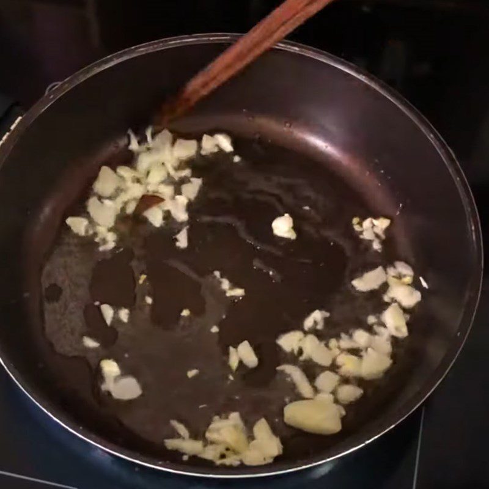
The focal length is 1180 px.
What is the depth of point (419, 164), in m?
0.61
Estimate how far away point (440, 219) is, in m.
0.60
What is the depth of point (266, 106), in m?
0.65
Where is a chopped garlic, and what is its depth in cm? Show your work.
Pixel: (313, 416)
Opposite edges: (283, 412), (340, 420)
Size in the image = sqrt((340 - 283)^2 + (420 - 412)^2) = 58 px
Actual size: about 2.7 cm
Depth = focal length * actual size / size in the image = 1180 * 2.7 / 58 = 54.9 cm
